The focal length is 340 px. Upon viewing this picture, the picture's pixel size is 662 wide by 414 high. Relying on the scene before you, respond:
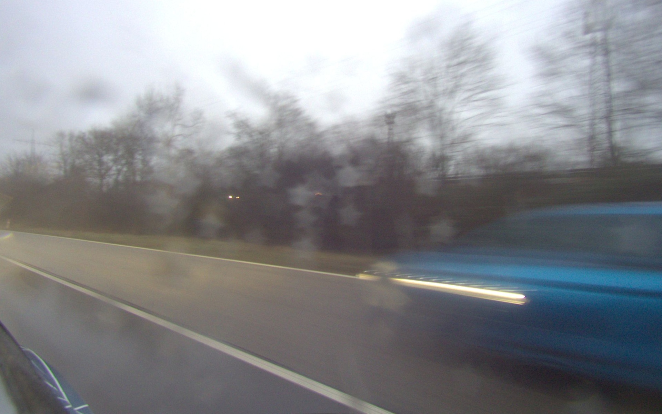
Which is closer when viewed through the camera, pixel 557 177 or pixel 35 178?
pixel 557 177

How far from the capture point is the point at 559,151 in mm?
10515

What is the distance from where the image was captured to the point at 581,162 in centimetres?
1133

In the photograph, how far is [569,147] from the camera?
1229 centimetres

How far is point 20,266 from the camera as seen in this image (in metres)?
9.79

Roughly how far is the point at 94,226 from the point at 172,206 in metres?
10.4

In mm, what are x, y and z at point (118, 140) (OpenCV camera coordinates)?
(-25816, -7905, 42881)

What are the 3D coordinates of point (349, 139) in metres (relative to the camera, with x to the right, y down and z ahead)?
(1.21, -3.29, 17.62)

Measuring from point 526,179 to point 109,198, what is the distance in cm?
3285

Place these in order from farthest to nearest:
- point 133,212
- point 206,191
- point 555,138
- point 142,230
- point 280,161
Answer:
1. point 133,212
2. point 142,230
3. point 206,191
4. point 280,161
5. point 555,138

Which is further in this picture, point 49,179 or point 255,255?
point 49,179

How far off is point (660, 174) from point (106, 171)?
48.4m

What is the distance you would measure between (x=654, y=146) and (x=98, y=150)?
172ft

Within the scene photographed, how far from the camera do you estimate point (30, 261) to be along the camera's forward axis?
10793mm

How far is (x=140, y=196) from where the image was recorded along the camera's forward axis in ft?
89.1

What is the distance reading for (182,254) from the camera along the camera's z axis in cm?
1183

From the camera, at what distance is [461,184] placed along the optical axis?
1268 cm

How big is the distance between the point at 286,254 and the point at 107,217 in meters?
30.9

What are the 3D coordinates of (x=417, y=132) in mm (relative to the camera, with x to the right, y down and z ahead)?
(3463, -2687, 12961)

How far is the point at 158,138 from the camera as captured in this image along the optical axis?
39.4 meters

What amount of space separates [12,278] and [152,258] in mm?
3564

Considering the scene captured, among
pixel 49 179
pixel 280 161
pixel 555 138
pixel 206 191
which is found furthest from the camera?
pixel 49 179

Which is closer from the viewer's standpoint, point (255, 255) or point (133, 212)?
point (255, 255)
